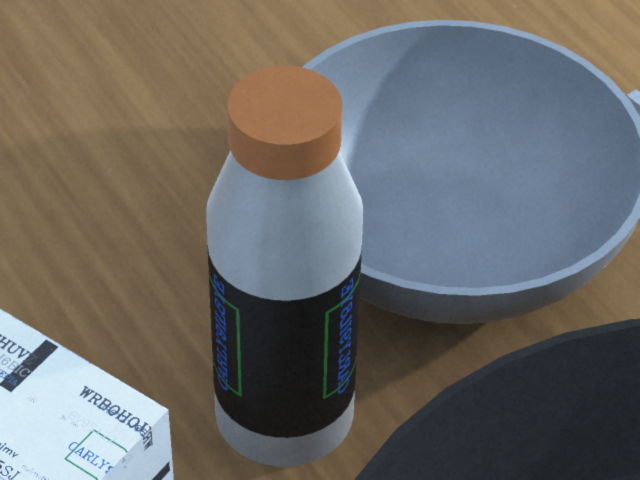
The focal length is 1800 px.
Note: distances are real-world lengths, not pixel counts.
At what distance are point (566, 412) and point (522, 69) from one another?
145 millimetres

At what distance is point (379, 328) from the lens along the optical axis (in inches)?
23.16

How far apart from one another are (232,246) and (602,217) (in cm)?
16.4

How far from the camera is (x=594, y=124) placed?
2.014 ft

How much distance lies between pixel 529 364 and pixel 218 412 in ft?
0.322

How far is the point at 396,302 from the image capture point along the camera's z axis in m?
0.552

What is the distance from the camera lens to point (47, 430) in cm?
46.8

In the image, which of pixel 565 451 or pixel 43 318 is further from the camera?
pixel 43 318

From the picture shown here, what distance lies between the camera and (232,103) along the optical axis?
1.535 ft

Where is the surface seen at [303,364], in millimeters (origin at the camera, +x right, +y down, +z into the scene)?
(-5, 36, 514)

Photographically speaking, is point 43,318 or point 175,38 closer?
point 43,318

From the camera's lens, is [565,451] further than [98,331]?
No

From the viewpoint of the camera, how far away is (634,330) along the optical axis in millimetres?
532

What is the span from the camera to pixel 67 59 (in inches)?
26.55

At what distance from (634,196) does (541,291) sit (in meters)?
0.058

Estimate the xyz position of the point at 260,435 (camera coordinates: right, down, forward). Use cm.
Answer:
(-1.8, 5.9, 54.1)

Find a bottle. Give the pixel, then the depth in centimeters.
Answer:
(284, 270), 48.4 centimeters

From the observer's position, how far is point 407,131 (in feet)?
2.084
